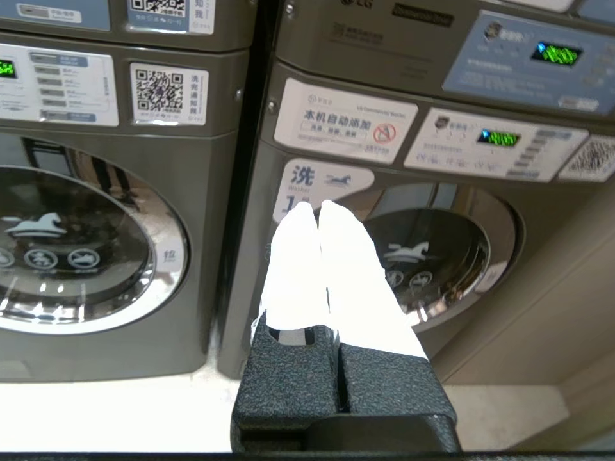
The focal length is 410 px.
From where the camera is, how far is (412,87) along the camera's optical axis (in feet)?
1.87

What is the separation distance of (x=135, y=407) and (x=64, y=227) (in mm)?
632

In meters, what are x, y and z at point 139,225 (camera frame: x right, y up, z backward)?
(-0.299, 0.009, -0.731)

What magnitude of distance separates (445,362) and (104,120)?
119.9 cm

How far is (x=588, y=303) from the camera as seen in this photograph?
1.09 metres

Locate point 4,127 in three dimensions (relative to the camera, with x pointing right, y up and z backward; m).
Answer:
(-0.405, 0.138, -0.534)

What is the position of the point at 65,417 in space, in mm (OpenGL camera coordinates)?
(-630, -488, -1049)

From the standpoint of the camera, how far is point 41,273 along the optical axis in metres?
0.78

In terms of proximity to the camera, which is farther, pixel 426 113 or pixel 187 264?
pixel 187 264

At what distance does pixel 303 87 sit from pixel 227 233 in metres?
0.40

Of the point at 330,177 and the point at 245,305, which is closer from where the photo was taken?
the point at 330,177

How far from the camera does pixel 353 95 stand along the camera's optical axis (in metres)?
0.57

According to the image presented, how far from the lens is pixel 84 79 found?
51.1cm

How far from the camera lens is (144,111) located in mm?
565

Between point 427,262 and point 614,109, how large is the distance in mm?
410

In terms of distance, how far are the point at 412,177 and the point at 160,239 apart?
0.46 m

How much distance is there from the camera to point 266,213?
2.407 ft

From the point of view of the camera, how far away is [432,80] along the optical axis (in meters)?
0.56

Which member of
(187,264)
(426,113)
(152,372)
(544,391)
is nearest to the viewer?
(426,113)

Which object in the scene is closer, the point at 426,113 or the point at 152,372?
the point at 426,113

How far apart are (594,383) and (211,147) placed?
139.2cm

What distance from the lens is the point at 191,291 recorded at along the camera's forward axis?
905 mm

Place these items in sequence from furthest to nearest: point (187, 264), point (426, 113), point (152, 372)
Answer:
1. point (152, 372)
2. point (187, 264)
3. point (426, 113)
